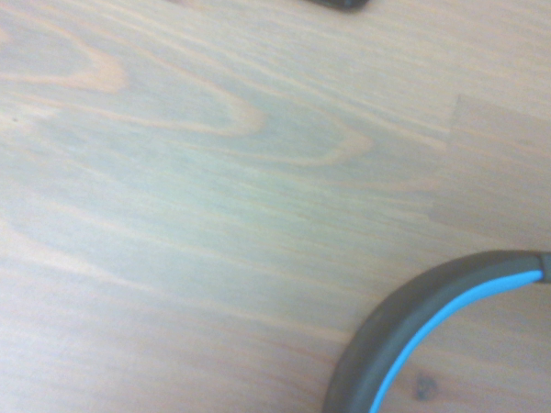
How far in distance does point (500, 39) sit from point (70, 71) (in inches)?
6.47

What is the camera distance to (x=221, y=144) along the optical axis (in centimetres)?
20.6

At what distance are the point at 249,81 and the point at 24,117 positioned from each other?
81mm

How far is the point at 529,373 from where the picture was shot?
0.205 metres

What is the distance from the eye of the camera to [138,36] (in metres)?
0.206

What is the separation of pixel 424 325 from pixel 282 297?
0.167 feet

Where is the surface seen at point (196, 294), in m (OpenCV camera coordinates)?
(-0.028, 0.031, 0.198)

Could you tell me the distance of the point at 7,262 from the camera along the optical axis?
0.190 meters

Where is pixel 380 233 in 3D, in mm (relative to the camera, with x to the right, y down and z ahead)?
(39, 10, 209)

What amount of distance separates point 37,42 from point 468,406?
20.1cm

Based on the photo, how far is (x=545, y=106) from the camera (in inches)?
8.68

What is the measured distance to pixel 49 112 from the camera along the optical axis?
7.84 inches

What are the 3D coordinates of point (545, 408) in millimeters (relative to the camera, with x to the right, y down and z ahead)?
(97, 73, 204)

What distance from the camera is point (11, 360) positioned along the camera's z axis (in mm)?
188

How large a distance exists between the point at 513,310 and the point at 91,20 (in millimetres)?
187

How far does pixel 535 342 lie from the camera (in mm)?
206

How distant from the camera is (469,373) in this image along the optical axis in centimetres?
20.3

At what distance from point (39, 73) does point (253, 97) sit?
3.05 inches
